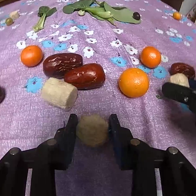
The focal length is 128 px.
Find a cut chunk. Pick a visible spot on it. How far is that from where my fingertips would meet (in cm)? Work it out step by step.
Where the fingertips would meet: pixel (93, 117), depth ≈ 13.1 cm
Cut chunk: pixel (59, 93), depth ≈ 11.9 cm
Ahead = object depth − fingertip depth = 11.9 − 13.1 = -1.2 cm
Right of the fingertips ≈ -3.2 cm
Down from the fingertips ≈ -2.6 cm
Distance = √(ahead² + right² + down²) = √((-1.2)² + (-3.2)² + (-2.6)²) = 4.3 cm
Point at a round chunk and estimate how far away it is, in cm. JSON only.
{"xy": [92, 130], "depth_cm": 10.4}
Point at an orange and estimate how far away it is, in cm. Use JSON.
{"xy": [31, 56], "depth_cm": 16.0}
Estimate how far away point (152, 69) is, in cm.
17.8
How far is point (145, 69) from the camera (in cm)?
17.6
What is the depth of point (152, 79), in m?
0.166
